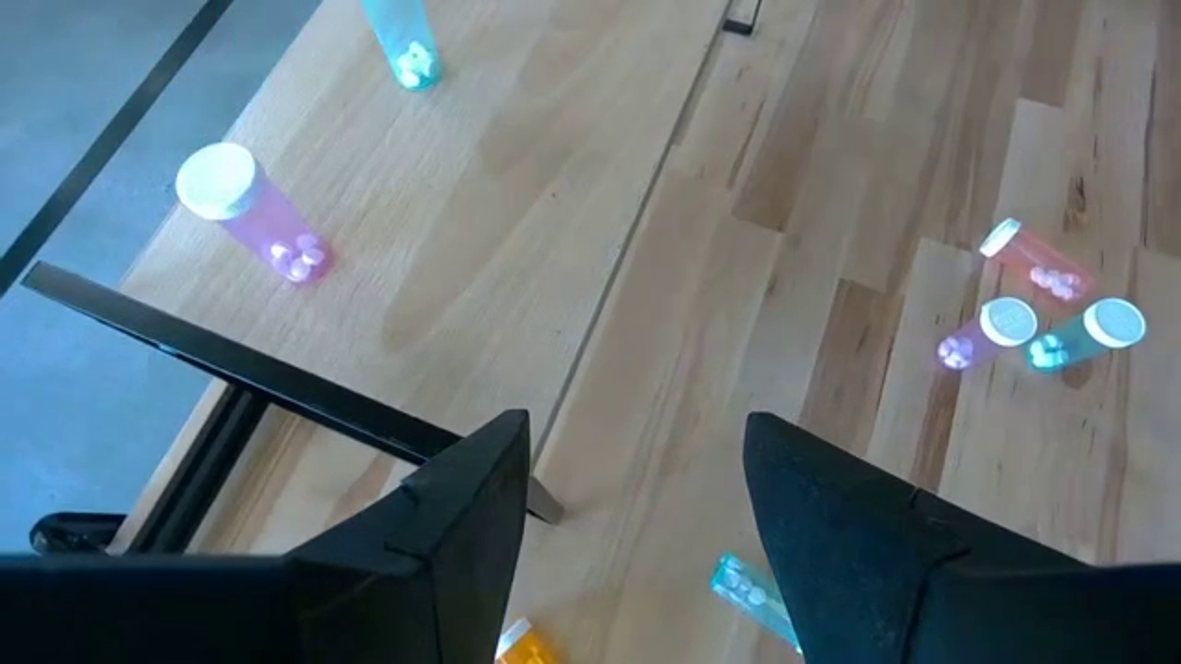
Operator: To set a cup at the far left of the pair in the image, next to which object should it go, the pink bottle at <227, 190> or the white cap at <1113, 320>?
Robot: the pink bottle
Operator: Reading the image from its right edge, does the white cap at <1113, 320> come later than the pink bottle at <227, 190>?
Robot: no
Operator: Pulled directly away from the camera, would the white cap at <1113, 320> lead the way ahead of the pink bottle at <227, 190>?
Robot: yes
